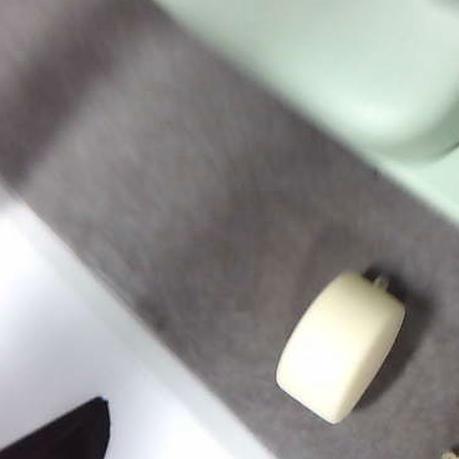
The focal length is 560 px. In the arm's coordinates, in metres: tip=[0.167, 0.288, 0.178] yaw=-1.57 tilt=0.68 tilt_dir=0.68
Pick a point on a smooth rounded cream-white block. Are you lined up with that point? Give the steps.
Smooth rounded cream-white block: pixel (339, 348)
Where the gripper would land if it went straight down: (447, 388)
Offset right in the image ≈ -0.034 m
Offset up in the image ≈ 0.016 m
Image right, in the arm's axes = (cos(yaw), sin(yaw)) = (cos(-1.57), sin(-1.57)) = (0.001, -1.000)
Image up, in the arm's axes = (-sin(yaw), cos(yaw)) = (1.000, 0.001)
Move = offset right · image right + offset up · image up = -0.034 · (0.001, -1.000) + 0.016 · (1.000, 0.001) = (0.016, 0.034) m
Target = tip + move = (0.167, 0.288) + (0.016, 0.034) = (0.183, 0.322) m
Length of the move = √(0.016² + 0.034²) = 0.038 m
Lined up (within 0.02 m)? 0.038 ≥ 0.02, so no
